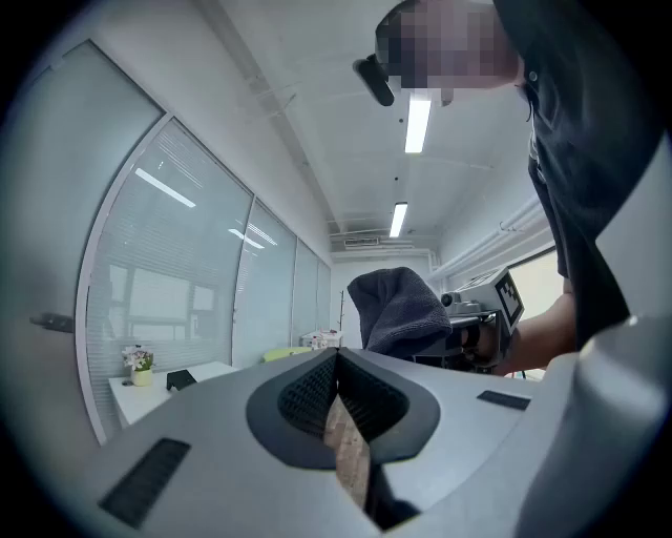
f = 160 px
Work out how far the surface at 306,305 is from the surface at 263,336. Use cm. ~107.9 cm
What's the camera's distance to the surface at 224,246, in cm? ~113.4 cm
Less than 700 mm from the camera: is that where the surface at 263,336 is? no
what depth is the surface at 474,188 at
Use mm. ~2049 mm
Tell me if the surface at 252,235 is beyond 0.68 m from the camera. yes
